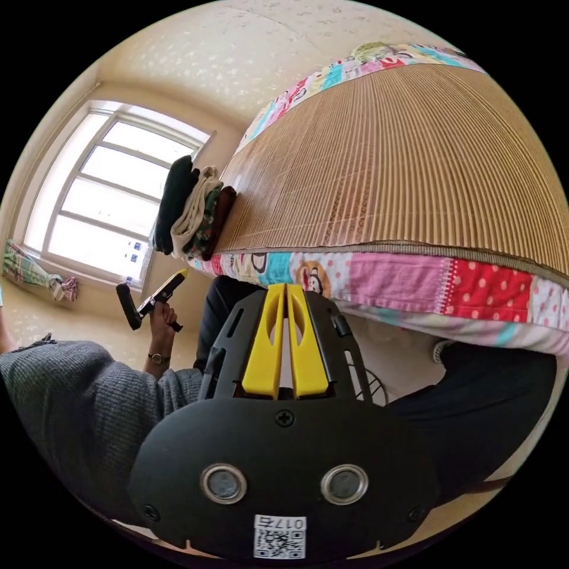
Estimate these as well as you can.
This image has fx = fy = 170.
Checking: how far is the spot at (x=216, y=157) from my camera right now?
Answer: Depth: 135.5 cm.
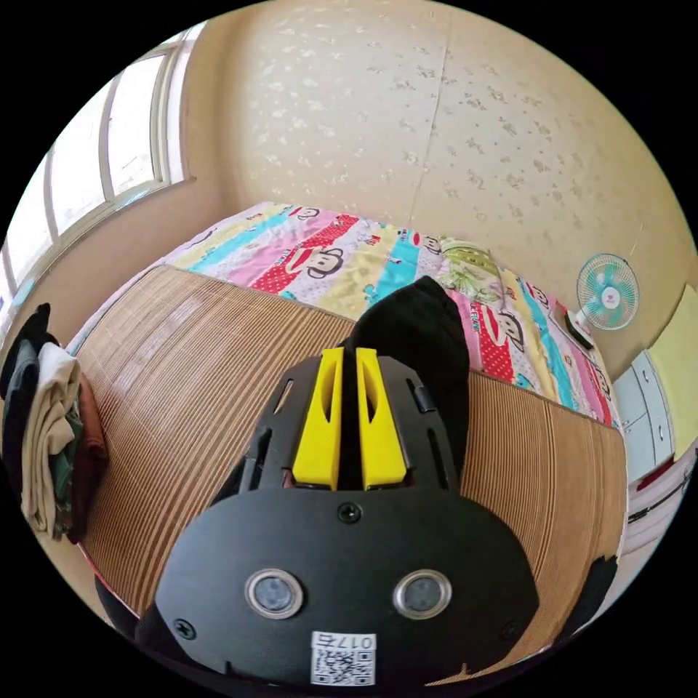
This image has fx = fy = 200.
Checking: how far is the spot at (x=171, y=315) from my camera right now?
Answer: Depth: 43.3 cm.
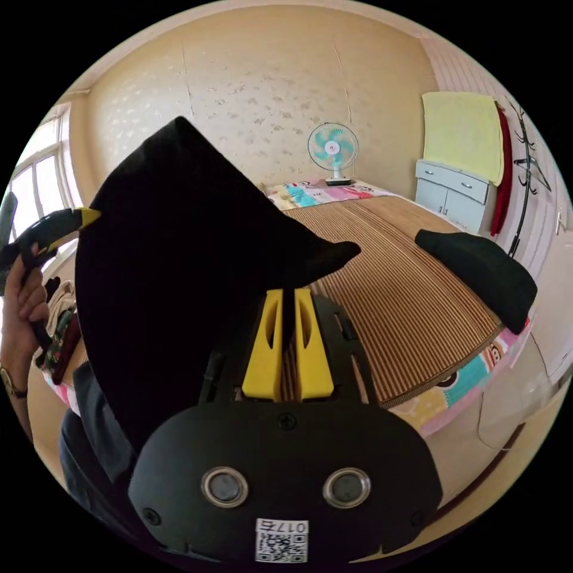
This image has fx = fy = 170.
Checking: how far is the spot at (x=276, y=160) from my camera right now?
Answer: Depth: 113.8 cm.
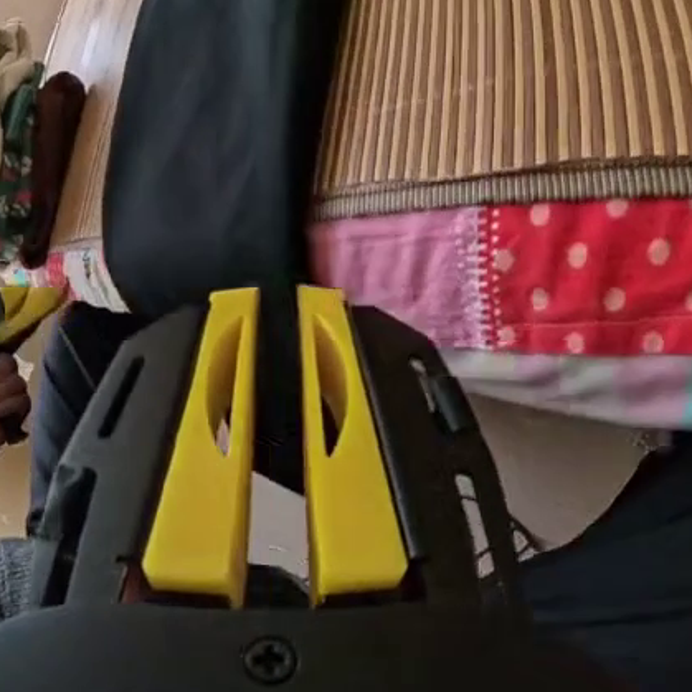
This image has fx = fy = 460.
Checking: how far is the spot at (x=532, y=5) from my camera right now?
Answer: Depth: 14.9 cm.
